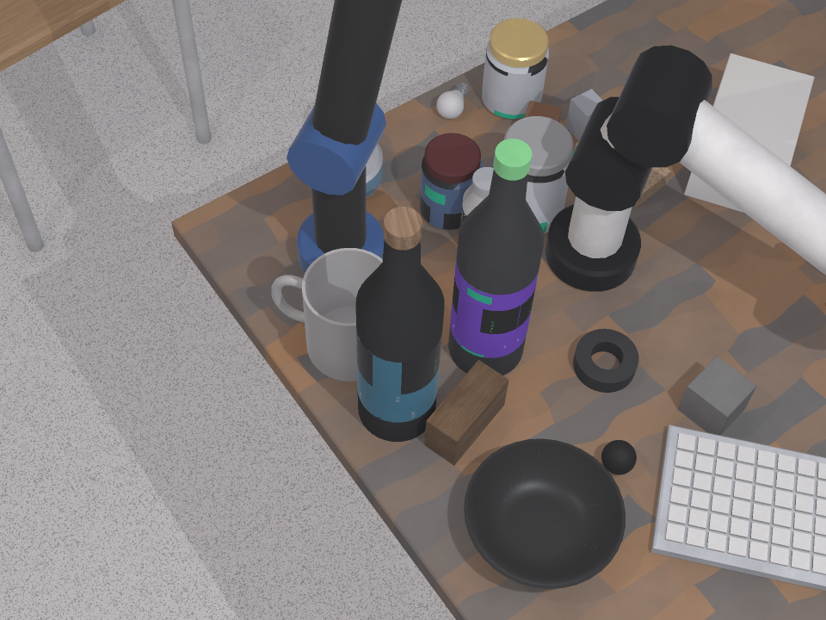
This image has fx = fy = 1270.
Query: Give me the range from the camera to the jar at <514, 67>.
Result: 1.37 m
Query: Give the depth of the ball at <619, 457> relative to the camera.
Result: 1.18 m
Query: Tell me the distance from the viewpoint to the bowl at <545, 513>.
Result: 1.18 m
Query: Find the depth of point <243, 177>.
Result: 2.38 m
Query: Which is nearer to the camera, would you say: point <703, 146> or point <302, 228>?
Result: Point <703, 146>
